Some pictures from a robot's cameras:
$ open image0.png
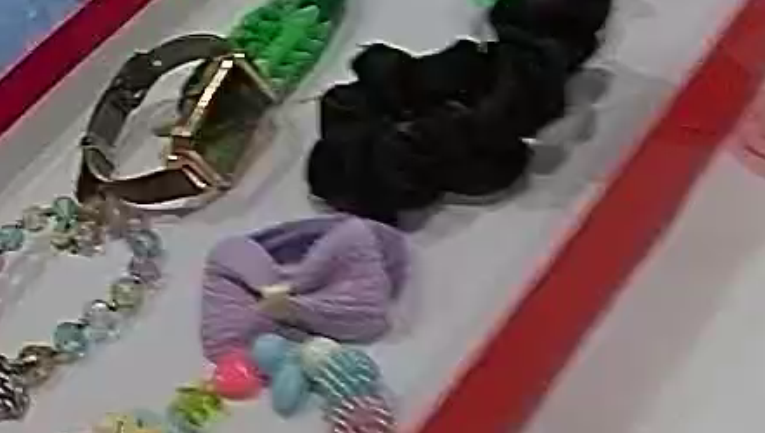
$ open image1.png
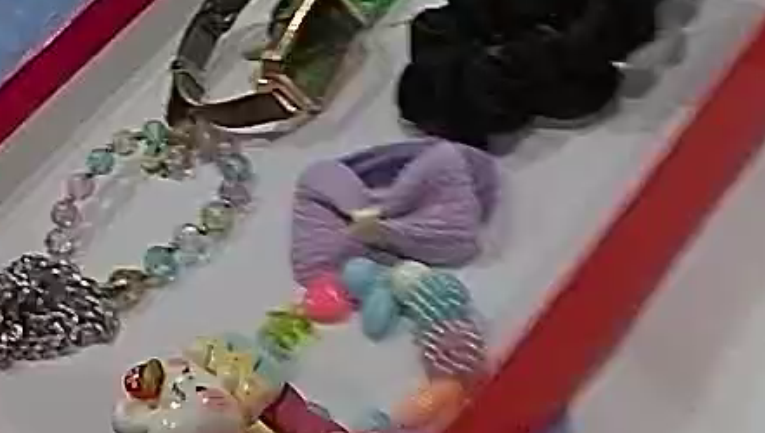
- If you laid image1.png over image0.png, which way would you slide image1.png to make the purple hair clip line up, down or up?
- down
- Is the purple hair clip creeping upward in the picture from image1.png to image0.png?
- no
